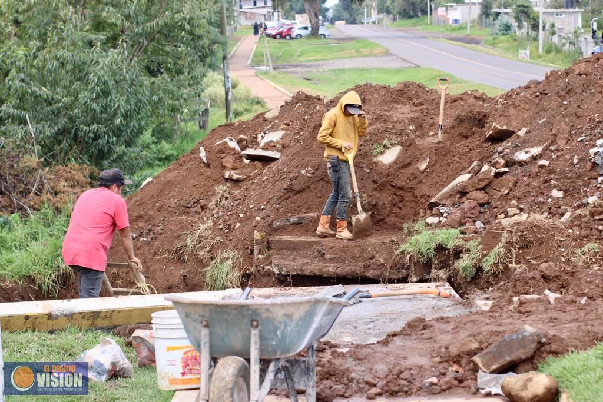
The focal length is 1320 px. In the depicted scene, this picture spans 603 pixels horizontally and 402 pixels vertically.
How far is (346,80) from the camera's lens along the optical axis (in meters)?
56.5

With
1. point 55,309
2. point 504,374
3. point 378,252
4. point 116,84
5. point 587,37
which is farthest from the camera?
point 587,37

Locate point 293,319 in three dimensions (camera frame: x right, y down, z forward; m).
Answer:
(-0.05, 0.67, 7.46)

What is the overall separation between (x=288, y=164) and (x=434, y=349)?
9.86 metres

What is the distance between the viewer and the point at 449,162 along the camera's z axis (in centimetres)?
1916

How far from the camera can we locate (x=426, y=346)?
34.3ft

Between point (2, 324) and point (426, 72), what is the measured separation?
145ft

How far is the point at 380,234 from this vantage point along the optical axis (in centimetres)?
1815

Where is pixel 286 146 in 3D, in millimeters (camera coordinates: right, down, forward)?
(-244, -892, 21438)

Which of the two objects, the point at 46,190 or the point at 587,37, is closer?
the point at 46,190

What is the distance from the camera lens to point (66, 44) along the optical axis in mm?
23686

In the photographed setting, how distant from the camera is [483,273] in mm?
14955

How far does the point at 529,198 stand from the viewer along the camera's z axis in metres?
16.3

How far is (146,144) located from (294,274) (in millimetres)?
15579

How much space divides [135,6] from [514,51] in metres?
50.0

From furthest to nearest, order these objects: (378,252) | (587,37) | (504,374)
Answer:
(587,37) → (378,252) → (504,374)

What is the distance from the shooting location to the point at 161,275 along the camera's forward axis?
18.3 meters

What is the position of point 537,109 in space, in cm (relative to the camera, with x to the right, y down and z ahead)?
(347, -134, 1935)

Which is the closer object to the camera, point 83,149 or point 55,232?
point 55,232

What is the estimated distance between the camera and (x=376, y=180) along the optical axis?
1910 cm

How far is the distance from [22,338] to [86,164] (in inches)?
493

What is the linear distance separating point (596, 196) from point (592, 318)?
5190 mm

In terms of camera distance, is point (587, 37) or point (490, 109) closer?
point (490, 109)
